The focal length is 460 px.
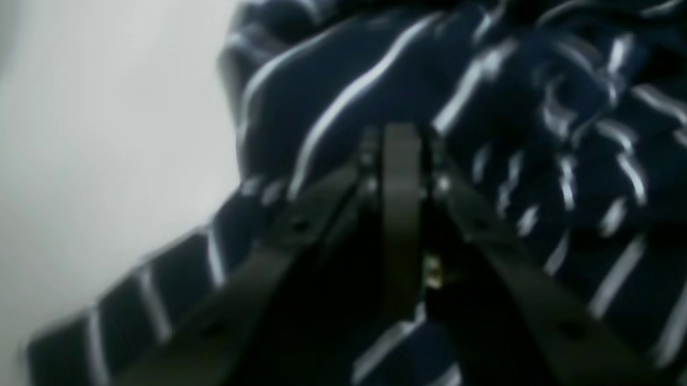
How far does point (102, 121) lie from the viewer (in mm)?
215

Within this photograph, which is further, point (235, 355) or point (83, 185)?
point (83, 185)

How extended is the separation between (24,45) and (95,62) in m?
0.038

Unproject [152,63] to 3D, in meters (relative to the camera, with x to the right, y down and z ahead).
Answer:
(-0.085, -0.058, 0.217)

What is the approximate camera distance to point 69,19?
23.0 cm

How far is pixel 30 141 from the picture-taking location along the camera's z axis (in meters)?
0.218

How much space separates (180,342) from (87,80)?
195 mm

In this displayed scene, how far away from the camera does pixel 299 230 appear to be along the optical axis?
86mm

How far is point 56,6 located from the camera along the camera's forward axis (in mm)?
233

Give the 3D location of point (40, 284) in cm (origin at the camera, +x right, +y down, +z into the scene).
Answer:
(-12.3, 3.7, 20.5)

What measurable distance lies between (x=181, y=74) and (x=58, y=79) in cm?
5.8

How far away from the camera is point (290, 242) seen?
0.082 meters

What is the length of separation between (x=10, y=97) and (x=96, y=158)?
0.055 metres

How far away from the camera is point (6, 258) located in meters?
0.209

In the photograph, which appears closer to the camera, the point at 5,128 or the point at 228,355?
the point at 228,355

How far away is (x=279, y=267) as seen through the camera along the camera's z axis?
76 mm

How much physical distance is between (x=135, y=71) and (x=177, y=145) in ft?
0.140

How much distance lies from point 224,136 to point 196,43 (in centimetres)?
4.8

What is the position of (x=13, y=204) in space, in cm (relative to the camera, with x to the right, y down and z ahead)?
(-14.0, 0.5, 21.3)

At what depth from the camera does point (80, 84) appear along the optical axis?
221 mm
